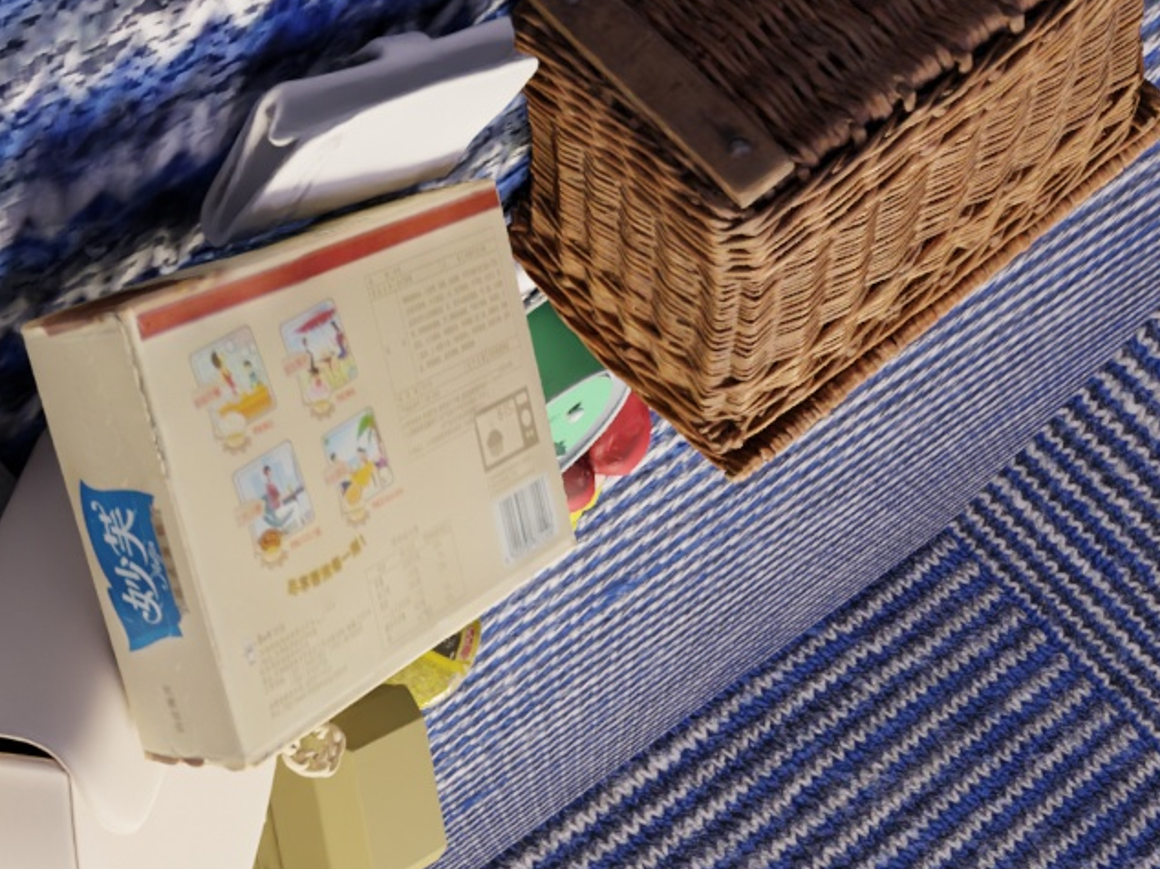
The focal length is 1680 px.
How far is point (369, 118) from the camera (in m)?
0.571
